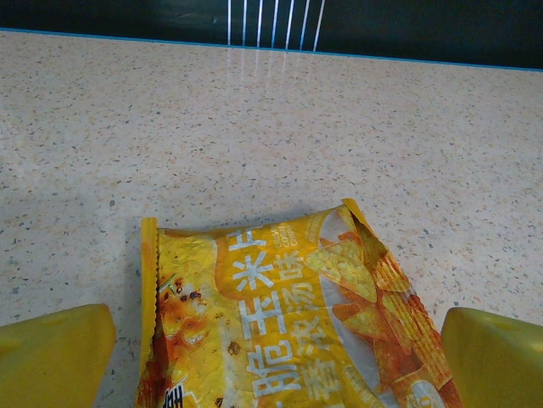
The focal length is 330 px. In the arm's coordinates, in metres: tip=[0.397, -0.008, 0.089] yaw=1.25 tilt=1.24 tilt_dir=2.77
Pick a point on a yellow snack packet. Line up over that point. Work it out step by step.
Yellow snack packet: pixel (280, 314)
Where the gripper would land: (265, 361)
Offset right in the image ≈ 0.005 m
Offset up in the image ≈ 0.016 m
Image right, in the arm's axes = (cos(yaw), sin(yaw)) = (cos(1.25), sin(1.25)) = (0.315, 0.949)
Image up, in the arm's axes = (-sin(yaw), cos(yaw)) = (-0.949, 0.315)
Move = offset right · image right + offset up · image up = 0.005 · (0.315, 0.949) + 0.016 · (-0.949, 0.315) = (-0.014, 0.010) m
New position = tip + move = (0.397, -0.008) + (-0.014, 0.010) = (0.383, 0.002) m
Distance to move = √((-0.014)² + 0.010²) = 0.017 m
Already lined up (within 0.02 m)? 0.017 < 0.02, so yes
